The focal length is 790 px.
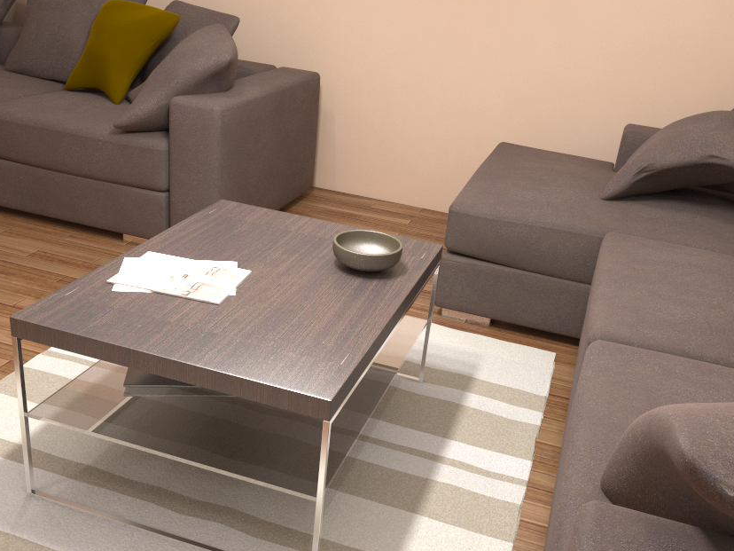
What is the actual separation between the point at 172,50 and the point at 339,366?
2.54 m

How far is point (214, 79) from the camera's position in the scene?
12.0 feet

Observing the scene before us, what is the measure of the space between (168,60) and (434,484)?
2.38 metres

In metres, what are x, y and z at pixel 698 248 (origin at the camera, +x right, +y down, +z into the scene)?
(1.29, -0.10, 3.04)

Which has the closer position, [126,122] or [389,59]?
[126,122]

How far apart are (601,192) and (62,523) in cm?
250

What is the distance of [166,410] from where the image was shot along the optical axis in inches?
85.5

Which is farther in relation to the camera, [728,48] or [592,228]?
[728,48]

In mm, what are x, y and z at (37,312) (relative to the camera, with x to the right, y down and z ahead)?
(-832, 94, 2006)

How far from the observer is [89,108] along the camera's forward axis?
3.97 m

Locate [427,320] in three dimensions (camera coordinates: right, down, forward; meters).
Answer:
(0.22, 0.16, 2.84)

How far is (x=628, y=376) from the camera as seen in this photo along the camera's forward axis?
2.00 meters

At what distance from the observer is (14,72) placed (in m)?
4.65

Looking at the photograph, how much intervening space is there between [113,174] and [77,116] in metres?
0.36

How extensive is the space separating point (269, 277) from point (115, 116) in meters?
1.98

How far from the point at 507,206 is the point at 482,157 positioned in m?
1.46

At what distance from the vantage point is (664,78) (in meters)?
4.20

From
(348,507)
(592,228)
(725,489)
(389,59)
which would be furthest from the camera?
(389,59)

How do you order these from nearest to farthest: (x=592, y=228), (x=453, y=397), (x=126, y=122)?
(x=453, y=397)
(x=592, y=228)
(x=126, y=122)

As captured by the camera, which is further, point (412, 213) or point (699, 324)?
point (412, 213)

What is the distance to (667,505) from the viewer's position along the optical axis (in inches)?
51.7

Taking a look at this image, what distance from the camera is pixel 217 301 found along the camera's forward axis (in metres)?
2.15

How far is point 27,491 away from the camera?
219 centimetres
